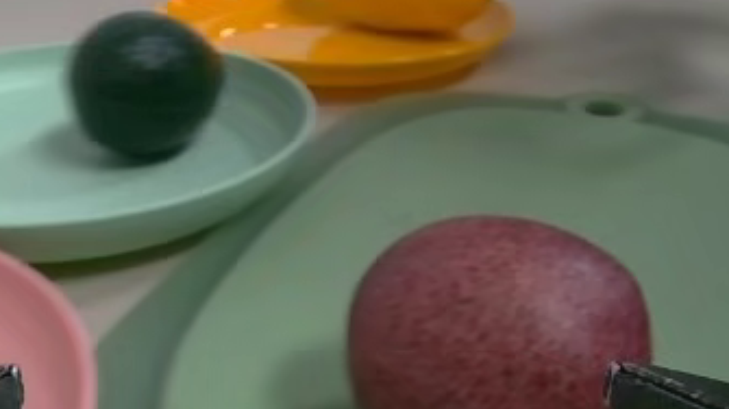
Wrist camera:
- If you swept your eyes down from the top edge of the picture, which of the avocado near (142, 75) or the maroon fruit near (490, 325) would you come to first?
A) the maroon fruit
B) the avocado
- B
- A time-of-flight sensor at the camera times light round trips. Which gives the shorter round trip: the maroon fruit near (490, 325) or the avocado near (142, 75)?
A) the avocado
B) the maroon fruit
- B
- If the avocado near (142, 75) stays put and the maroon fruit near (490, 325) is nudged so they touch, which way is the maroon fruit near (490, 325) nudged, left or right, as the camera sees it?
A) left
B) right
- A
- If a cursor that belongs on the avocado near (142, 75) sat on the maroon fruit near (490, 325) instead, which way would it be off, right or left?
A) right
B) left
- A
